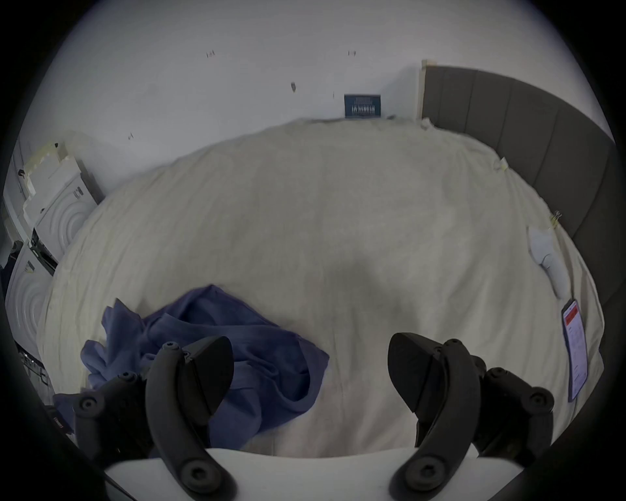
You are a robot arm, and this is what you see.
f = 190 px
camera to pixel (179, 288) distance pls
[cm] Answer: 19.4 cm.
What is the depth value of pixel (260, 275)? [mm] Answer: 196 mm.
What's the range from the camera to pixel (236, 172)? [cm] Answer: 37.1 cm.
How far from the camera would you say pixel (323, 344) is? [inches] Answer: 5.8 in.
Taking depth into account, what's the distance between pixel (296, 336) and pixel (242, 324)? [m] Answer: 0.055 m.
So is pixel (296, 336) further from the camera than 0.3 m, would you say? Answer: No.
